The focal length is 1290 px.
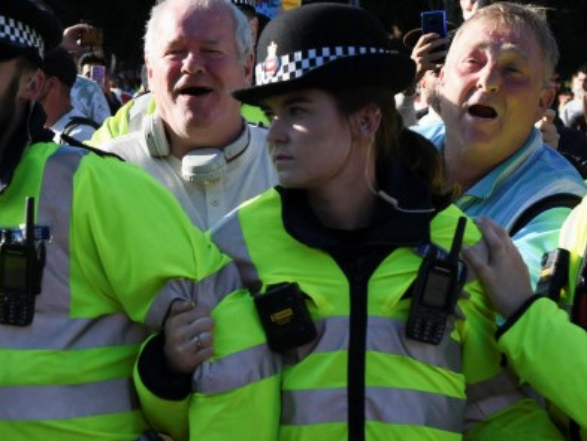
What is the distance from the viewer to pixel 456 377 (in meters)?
3.08

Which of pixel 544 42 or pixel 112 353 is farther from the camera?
pixel 544 42

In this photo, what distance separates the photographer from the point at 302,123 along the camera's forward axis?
10.1ft

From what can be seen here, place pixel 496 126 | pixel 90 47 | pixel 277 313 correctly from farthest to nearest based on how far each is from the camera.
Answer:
1. pixel 90 47
2. pixel 496 126
3. pixel 277 313

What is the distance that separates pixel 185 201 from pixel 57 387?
1.42m

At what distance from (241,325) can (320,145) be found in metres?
0.47

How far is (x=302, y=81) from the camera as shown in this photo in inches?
119

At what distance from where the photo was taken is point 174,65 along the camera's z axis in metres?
4.20

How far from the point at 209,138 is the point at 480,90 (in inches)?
37.8

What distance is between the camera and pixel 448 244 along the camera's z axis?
10.1 feet

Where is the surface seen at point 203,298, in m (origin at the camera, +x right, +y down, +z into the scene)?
(-0.21, 0.18, 3.07)

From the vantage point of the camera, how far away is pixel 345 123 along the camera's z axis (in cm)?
312

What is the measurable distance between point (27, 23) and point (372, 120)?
2.96 ft

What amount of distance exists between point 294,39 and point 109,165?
55cm

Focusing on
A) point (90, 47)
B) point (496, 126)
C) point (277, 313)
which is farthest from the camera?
point (90, 47)

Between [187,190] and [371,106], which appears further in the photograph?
[187,190]

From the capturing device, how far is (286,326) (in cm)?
293

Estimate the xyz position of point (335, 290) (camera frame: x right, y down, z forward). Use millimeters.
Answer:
(97, 163, 3001)

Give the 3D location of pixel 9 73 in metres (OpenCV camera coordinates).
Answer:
(-0.70, -0.36, 3.19)

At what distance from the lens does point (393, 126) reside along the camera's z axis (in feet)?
10.7

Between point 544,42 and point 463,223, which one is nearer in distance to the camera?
point 463,223

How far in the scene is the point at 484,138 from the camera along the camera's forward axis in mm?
3958

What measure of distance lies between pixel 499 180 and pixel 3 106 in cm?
158
